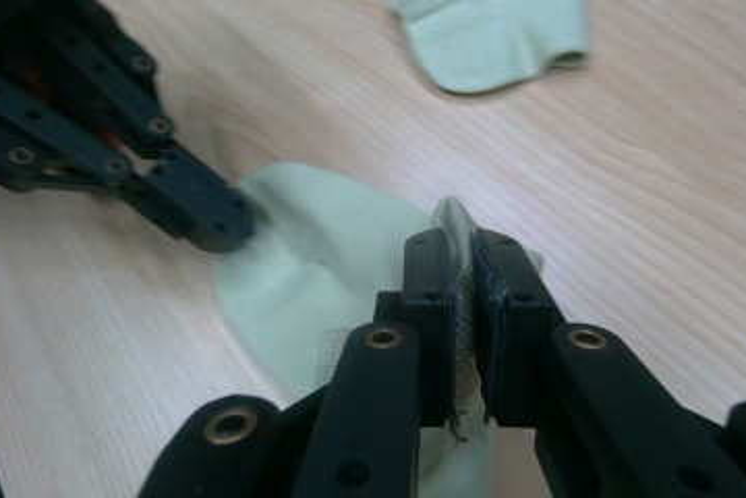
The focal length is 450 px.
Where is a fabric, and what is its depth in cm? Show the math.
Pixel: (490, 44)
Opposite edges: (411, 46), (589, 46)
Apparent size = 589 − 411 = 178 px
Real size ≈ 8.5 cm
Depth = focal length × real size / apparent size = 450 × 8.5 / 178 = 21.5 cm
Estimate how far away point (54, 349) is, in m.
0.16
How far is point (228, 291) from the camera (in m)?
0.17
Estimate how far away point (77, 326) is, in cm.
16.6
